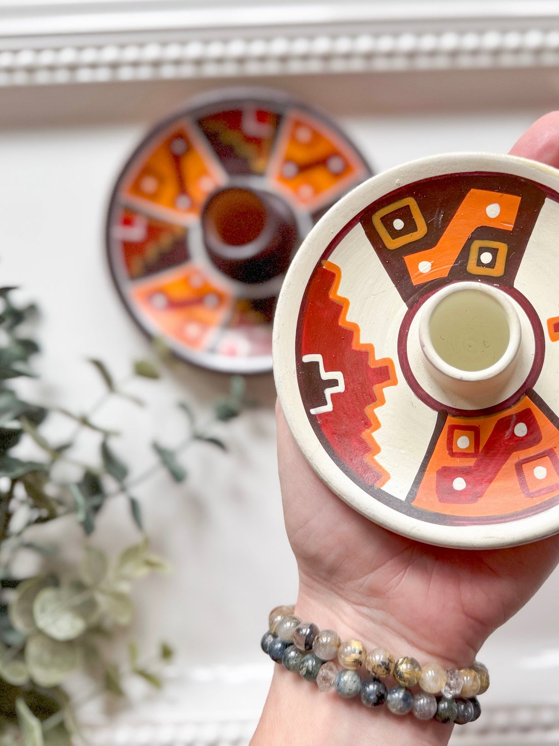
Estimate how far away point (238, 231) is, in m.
0.310
